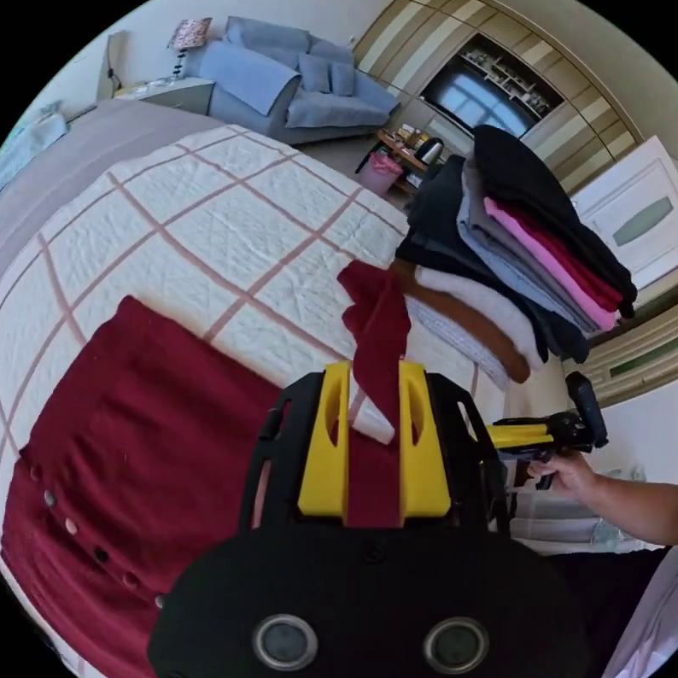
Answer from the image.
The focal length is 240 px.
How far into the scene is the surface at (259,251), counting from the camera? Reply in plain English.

Depth: 35.0 cm.

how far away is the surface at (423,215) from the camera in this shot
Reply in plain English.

27.8 cm from the camera.

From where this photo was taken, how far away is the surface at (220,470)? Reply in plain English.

It's about 20.1 cm away.

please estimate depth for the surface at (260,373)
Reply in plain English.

27.6 cm, roughly.

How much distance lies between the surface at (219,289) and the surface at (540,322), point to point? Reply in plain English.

Just about 46.3 cm.

